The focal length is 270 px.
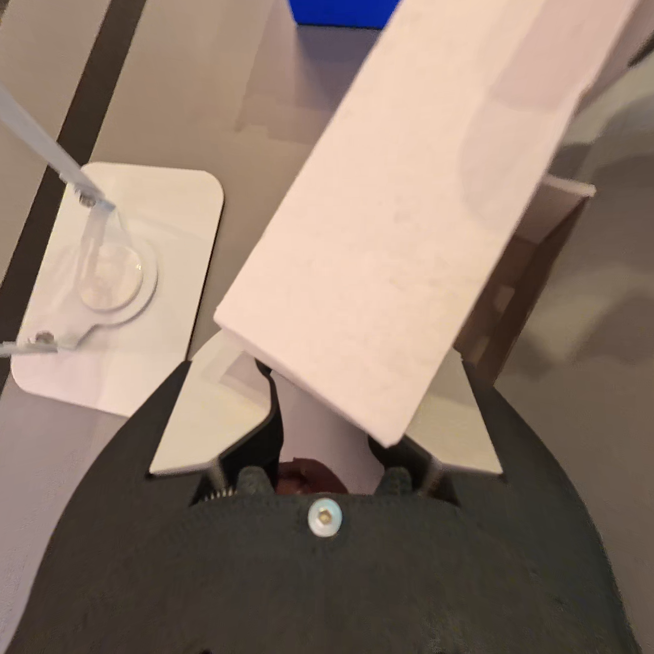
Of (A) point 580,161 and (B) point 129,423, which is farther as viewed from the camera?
(A) point 580,161

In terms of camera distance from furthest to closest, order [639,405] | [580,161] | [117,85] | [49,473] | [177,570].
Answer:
[117,85], [49,473], [580,161], [639,405], [177,570]

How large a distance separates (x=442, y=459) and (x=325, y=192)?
0.068 metres

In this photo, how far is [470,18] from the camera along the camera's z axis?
6.4 cm

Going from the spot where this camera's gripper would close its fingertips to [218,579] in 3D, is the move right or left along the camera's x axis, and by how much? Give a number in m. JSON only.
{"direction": "left", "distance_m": 0.017}

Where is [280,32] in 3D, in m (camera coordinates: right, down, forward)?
(-0.046, -0.288, 0.269)

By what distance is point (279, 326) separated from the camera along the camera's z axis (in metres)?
0.062

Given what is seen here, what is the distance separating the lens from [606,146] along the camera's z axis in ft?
0.698

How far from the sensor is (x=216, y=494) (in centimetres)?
6.4

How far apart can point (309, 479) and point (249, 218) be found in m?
0.223

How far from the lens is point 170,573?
4.3cm

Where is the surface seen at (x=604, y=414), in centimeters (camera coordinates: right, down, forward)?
(19.1, 6.0, 18.9)

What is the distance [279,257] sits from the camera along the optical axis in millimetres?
65

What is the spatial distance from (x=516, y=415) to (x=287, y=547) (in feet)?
0.209

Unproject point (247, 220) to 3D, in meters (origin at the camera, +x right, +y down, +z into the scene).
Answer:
(-0.071, -0.095, 0.246)

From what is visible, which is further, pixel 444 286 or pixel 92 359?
pixel 92 359

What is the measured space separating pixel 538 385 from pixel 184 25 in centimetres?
47.4

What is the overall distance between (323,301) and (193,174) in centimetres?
26.8

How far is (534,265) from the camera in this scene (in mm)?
194

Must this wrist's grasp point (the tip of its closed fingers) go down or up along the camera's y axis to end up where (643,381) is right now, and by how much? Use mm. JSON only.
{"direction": "down", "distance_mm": 48}

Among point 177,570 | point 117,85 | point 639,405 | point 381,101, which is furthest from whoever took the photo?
point 117,85

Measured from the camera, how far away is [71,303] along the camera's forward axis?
249 millimetres

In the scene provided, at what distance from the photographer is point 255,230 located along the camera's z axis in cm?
24.3

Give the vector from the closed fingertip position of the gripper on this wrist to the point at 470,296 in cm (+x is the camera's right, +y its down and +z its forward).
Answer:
(2.9, 0.4, -8.7)

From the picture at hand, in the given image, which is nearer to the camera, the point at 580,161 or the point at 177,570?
the point at 177,570

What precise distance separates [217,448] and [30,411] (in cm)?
30.6

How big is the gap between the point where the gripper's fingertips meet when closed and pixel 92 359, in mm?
233
